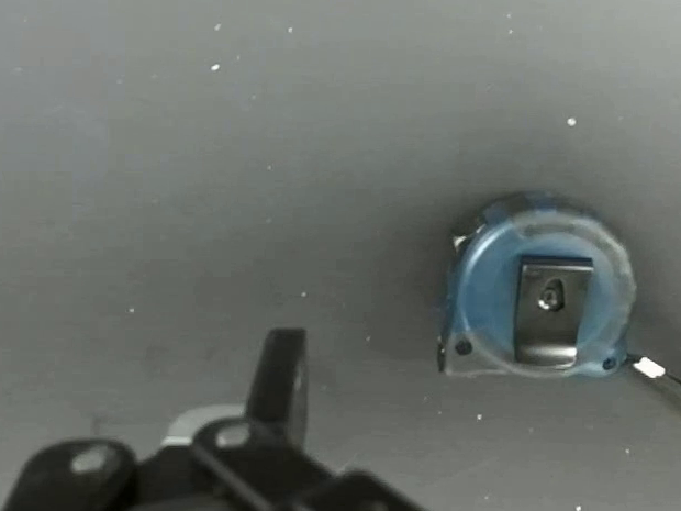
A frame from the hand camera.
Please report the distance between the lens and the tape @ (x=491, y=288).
0.258 metres

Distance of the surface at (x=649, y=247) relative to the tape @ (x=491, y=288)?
0.064 metres

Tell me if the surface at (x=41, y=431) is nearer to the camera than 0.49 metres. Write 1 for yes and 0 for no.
1

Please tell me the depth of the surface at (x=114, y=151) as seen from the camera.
0.288 metres

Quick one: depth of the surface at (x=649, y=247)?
0.278 metres

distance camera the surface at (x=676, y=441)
0.299 metres

